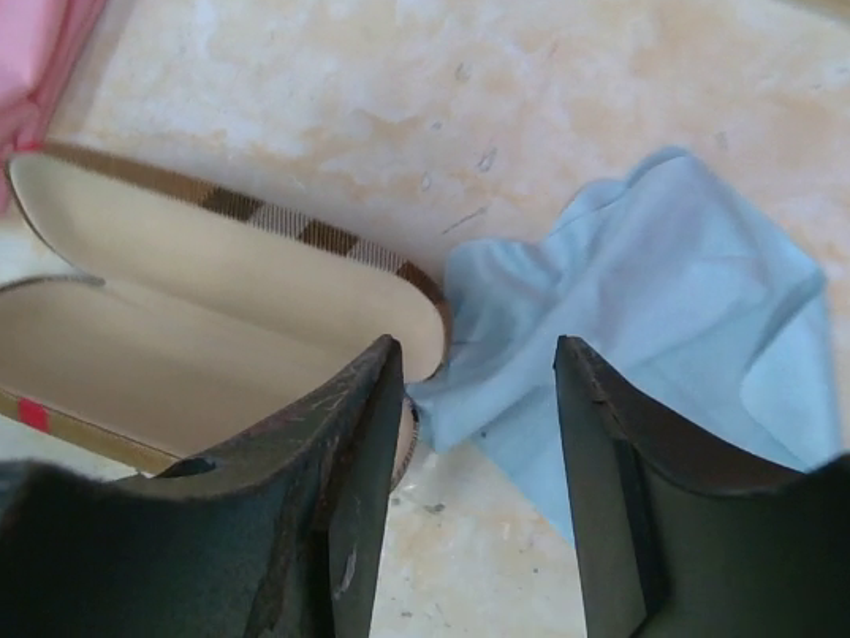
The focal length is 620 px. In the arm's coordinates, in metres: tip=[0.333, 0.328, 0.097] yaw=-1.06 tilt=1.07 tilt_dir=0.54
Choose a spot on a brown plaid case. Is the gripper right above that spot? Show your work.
Brown plaid case: at (230, 203)
Spot straight below the gripper: (494, 360)
Offset right in the picture: about -0.079 m
Offset up in the picture: about 0.044 m
Picture right, in the arm's axes = (cos(yaw), sin(yaw)) = (cos(-1.06), sin(-1.06)) = (0.489, -0.872)
Picture up, in the arm's axes = (-sin(yaw), cos(yaw)) = (0.872, 0.489)
Move = offset right * picture right + offset up * picture up = -0.079 * (0.489, -0.872) + 0.044 * (0.872, 0.489) = (0.000, 0.090) m
Goal = tip + move = (0.333, 0.328) + (0.000, 0.090) = (0.333, 0.418) m
Distance to move = sqrt(0.000^2 + 0.090^2) = 0.090 m
Lined up (within 0.02 m)? 0.090 >= 0.02, so no
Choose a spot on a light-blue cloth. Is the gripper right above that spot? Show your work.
Light-blue cloth: at (659, 266)
Spot straight below the gripper: (494, 360)
Offset right in the picture: about 0.058 m
Offset up in the picture: about 0.033 m
Picture right, in the arm's axes = (cos(yaw), sin(yaw)) = (cos(-1.06), sin(-1.06)) = (0.489, -0.872)
Picture up, in the arm's axes = (-sin(yaw), cos(yaw)) = (0.872, 0.489)
Move = offset right * picture right + offset up * picture up = 0.058 * (0.489, -0.872) + 0.033 * (0.872, 0.489) = (0.057, -0.034) m
Goal = tip + move = (0.333, 0.328) + (0.057, -0.034) = (0.390, 0.294) m
Distance to move = sqrt(0.057^2 + (-0.034)^2) = 0.066 m
Lined up (within 0.02 m)? 0.066 >= 0.02, so no
